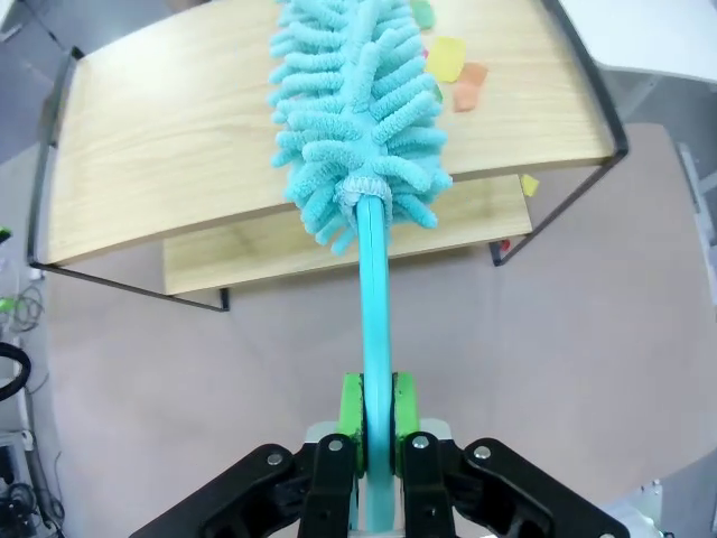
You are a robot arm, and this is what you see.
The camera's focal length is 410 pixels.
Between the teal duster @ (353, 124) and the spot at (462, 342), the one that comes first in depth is the teal duster @ (353, 124).
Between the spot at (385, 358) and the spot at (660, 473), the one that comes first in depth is the spot at (385, 358).
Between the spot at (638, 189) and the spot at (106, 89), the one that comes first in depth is the spot at (106, 89).
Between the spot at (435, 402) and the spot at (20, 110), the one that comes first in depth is the spot at (435, 402).
